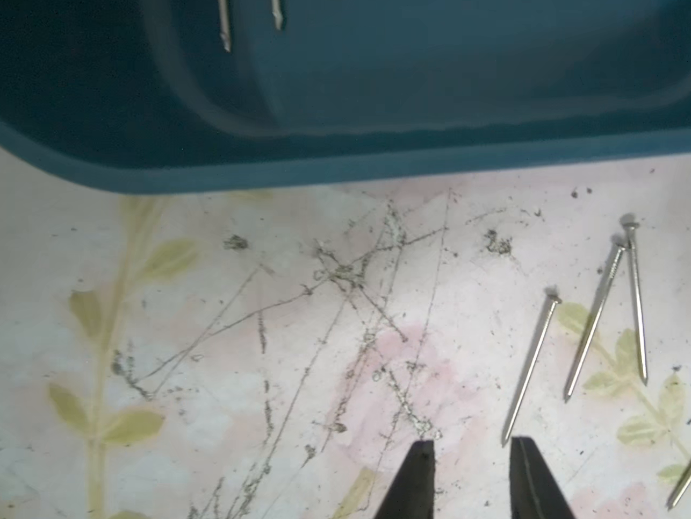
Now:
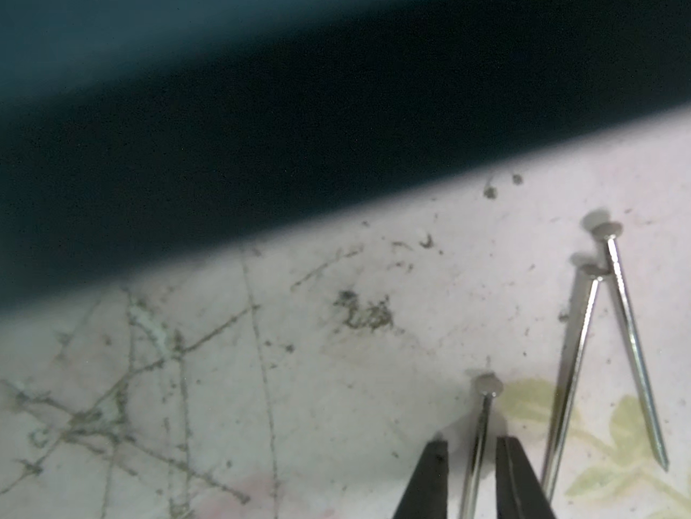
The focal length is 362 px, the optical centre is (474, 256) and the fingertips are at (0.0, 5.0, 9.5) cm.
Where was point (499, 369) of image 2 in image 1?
[560, 293]
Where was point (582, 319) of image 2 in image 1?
[610, 274]
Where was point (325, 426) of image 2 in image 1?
[460, 305]
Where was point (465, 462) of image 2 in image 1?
[530, 348]
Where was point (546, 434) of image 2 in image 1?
[578, 342]
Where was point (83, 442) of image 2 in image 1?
[337, 282]
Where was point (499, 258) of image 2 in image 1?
[572, 230]
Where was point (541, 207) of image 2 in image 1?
[599, 207]
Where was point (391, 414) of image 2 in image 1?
[496, 306]
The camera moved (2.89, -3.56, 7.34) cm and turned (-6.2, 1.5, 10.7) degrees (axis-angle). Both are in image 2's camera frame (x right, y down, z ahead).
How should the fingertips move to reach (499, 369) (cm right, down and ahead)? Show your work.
Match in image 1: (560, 293)
Lens distortion: small
Without the rotation = (560, 293) rotated by (6.2, -1.5, -10.7) degrees = (552, 238)
Shift in y = 238 − 369 = -131 px
Pixels from centre = 238 − 256 = -18 px
Depth = (focal length × move down − pixels from centre × move ahead) / shift = (362 × (-3.56) − (-18) × 7.34) / (-131) = (-1288.72 − (-132.12)) / (-131) = -1156.6 / (-131) = 8.8 cm
Right of the camera ≈ 0.6 cm
Down from the camera ≈ 2.6 cm
From the fingertips = (right, down, depth) − fingertips = (0.6, 2.6, 8.8) − (0.0, 5.0, 9.5) = (0.6, -2.4, -0.7) cm
Between the fingers? no
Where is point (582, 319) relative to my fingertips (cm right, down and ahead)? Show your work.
Match in image 1: (610, 274)
Lens distortion: small
Without the rotation = (610, 274) rotated by (6.2, -1.5, -10.7) degrees = (597, 210)
Shift in y = 210 − 319 = -109 px
Pixels from centre = 210 − 256 = -46 px
Depth = (focal length × move down − pixels from centre × move ahead) / shift = (362 × (-3.56) − (-46) × 7.34) / (-109) = (-1288.72 − (-337.64)) / (-109) = -951.08 / (-109) = 8.7 cm
Right of the camera = (x − centre x) × depth / focal length = (582 − 474) × 8.7 / 362 = 2.6 cm
Down from the camera = (y − centre y) × depth / focal length = (319 − 256) × 8.7 / 362 = 1.5 cm
From the fingertips = (right, down, depth) − fingertips = (2.6, 1.5, 8.7) − (0.0, 5.0, 9.5) = (2.6, -3.5, -0.8) cm
Between the fingers? no
